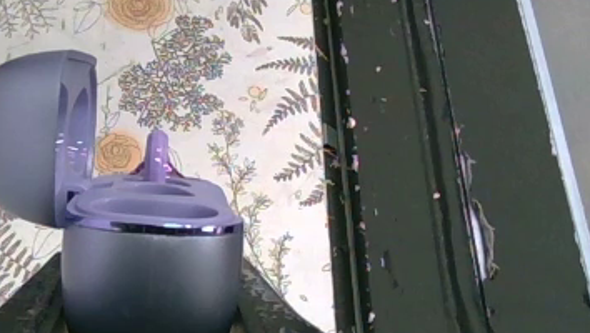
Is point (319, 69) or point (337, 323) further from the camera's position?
point (319, 69)

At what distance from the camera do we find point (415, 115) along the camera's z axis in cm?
43.7

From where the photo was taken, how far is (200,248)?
98 millimetres

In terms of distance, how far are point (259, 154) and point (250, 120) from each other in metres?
0.02

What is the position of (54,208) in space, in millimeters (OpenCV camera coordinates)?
(-34, 6, 97)

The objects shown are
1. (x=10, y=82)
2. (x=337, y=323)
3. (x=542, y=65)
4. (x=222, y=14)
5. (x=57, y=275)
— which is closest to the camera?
(x=10, y=82)

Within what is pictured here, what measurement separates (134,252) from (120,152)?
29.5 cm

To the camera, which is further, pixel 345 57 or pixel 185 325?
pixel 345 57

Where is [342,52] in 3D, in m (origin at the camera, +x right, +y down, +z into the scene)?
(0.026, -0.069, 0.446)

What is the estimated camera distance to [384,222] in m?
0.40

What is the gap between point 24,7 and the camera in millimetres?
409

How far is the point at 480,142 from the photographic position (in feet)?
1.43

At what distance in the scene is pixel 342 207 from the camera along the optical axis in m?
0.40

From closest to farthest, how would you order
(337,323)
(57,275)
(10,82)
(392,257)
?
(10,82), (57,275), (337,323), (392,257)

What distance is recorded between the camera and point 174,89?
40.8 centimetres

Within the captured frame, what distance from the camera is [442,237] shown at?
404 mm

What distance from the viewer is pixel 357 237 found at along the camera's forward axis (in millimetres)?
392

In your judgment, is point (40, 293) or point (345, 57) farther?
point (345, 57)

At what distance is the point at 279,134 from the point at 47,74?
31.2cm

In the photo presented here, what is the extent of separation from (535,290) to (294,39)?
0.19m

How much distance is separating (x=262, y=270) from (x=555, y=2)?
10.81 inches

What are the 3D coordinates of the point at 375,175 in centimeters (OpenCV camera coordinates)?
(4.3, 0.5, 41.2)

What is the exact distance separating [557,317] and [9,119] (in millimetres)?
354
